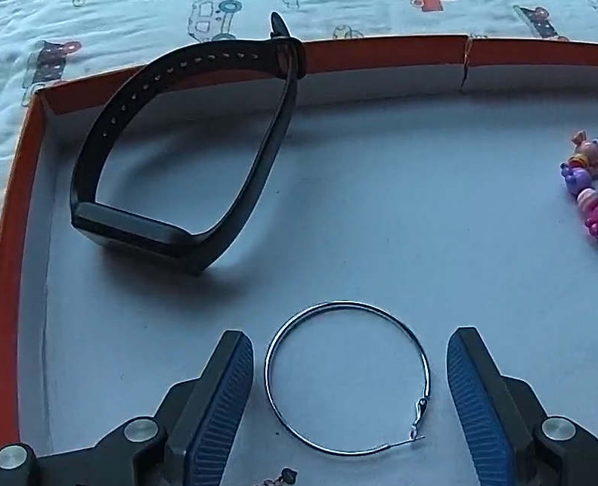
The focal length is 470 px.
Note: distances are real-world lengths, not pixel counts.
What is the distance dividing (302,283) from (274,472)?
6.0cm

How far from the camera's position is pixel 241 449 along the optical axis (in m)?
0.12

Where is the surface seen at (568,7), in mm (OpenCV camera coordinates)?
(186, -166, 255)

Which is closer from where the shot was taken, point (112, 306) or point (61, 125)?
point (112, 306)

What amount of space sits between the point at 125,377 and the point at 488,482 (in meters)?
0.10

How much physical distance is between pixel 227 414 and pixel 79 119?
13.1cm

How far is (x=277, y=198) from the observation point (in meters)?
0.17

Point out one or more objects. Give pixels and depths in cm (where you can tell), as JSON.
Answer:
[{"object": "orange tray", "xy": [4, 221], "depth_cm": 12.6}, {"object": "silver hoop", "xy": [348, 376]}]

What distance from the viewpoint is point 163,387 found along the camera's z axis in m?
0.13

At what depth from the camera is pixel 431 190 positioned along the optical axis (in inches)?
6.63

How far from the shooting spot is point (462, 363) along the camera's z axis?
4.22 inches

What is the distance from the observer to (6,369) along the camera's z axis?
0.11 metres

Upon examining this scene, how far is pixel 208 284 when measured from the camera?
148 mm

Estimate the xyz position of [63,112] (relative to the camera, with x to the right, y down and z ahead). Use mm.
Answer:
(-95, -50, 163)

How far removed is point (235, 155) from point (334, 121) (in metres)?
0.04

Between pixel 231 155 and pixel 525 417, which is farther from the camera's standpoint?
pixel 231 155

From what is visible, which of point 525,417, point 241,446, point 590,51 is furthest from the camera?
point 590,51

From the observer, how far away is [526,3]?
251mm
